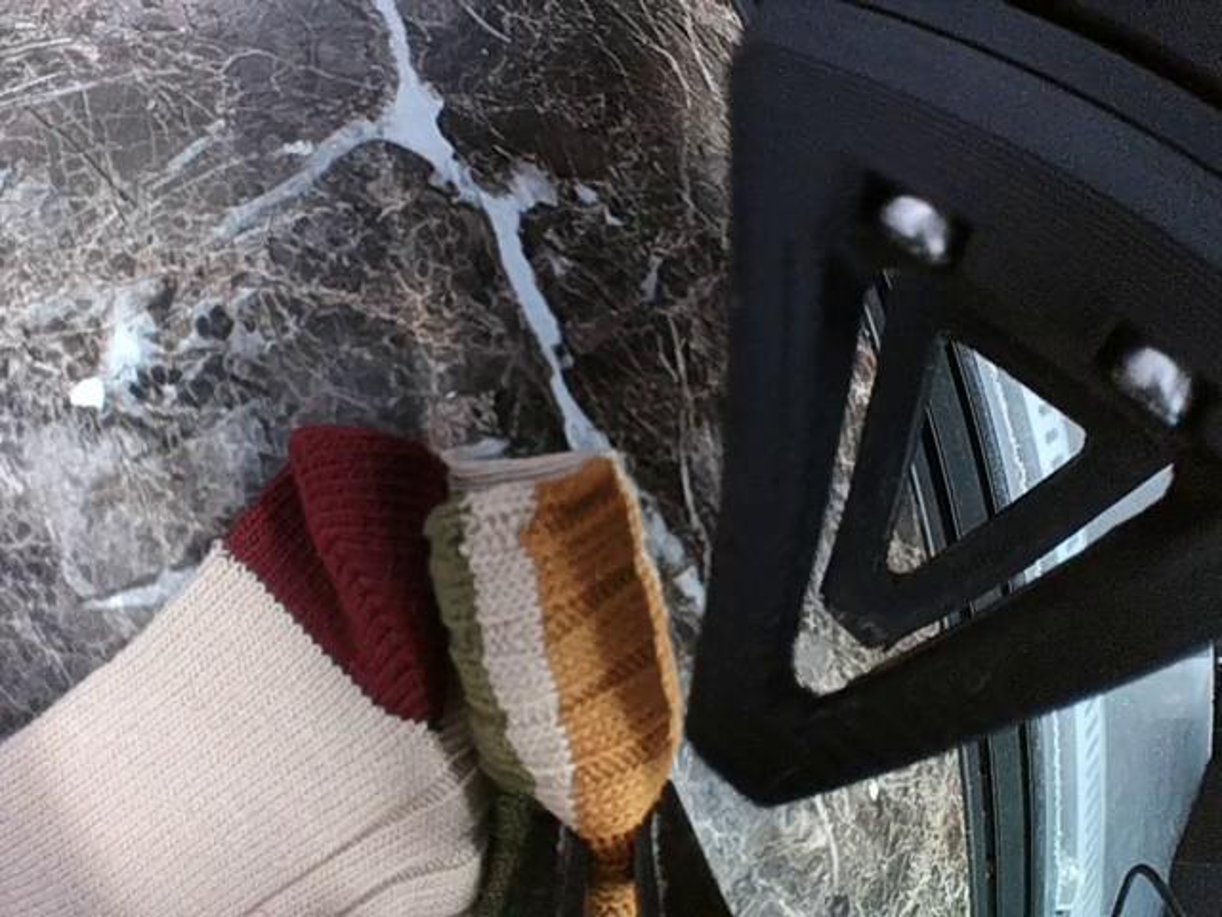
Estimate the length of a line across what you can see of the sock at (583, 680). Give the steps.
True span ≈ 2.9 cm
Endpoints: (467, 708), (672, 659)
Span in pixels = √((672 - 467)² + (708 - 659)²) = 211 px
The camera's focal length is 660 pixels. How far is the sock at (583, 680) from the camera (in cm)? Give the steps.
Depth = focal length × true span / span in pixels = 660 × 2.9 / 211 = 9.1 cm
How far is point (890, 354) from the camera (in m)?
0.113
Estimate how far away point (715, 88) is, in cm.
15.5
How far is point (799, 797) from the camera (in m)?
0.065
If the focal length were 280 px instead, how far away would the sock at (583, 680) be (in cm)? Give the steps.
Depth = focal length × true span / span in pixels = 280 × 2.9 / 211 = 3.8 cm
